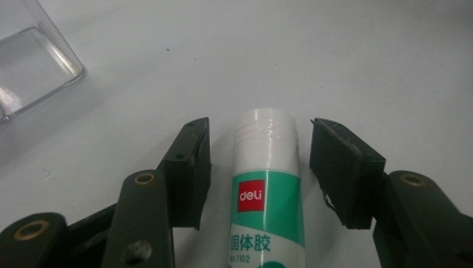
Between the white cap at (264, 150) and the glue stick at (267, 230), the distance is 26 millimetres.
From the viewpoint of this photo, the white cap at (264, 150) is 84 millimetres away.
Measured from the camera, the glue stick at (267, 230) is 71 millimetres away.
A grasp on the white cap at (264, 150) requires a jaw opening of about 23 millimetres.
